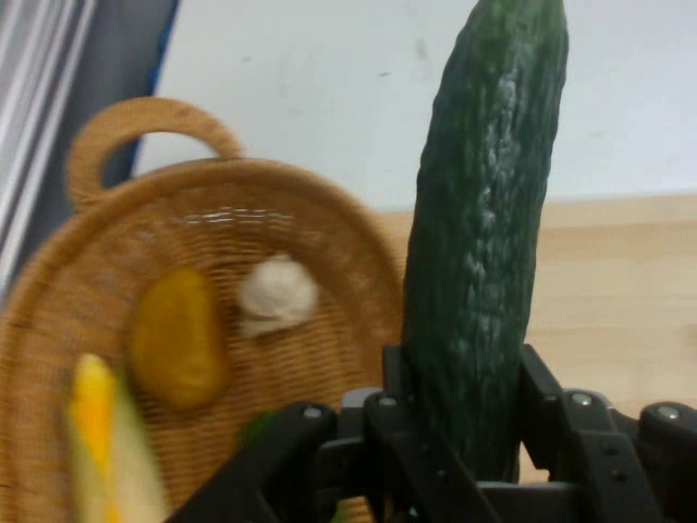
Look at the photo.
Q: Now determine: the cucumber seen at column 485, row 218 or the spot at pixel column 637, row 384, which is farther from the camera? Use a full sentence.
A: Comparing how far the cucumber seen at column 485, row 218 and the spot at pixel column 637, row 384 are from the camera, the farther is the spot at pixel column 637, row 384.
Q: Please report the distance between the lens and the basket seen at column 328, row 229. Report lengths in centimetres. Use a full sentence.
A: The distance between the lens and the basket seen at column 328, row 229 is 44.3cm.
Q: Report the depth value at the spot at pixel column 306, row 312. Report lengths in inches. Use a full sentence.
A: Measured from the camera, the spot at pixel column 306, row 312 is 17.0in away.
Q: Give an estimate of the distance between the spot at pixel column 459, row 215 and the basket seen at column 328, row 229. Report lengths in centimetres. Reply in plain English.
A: Straight-line distance, the spot at pixel column 459, row 215 to the basket seen at column 328, row 229: 29.3cm.
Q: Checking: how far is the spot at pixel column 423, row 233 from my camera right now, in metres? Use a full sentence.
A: The camera sees the spot at pixel column 423, row 233 at a depth of 0.160m.
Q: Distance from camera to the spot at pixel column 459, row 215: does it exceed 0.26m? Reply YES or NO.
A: NO
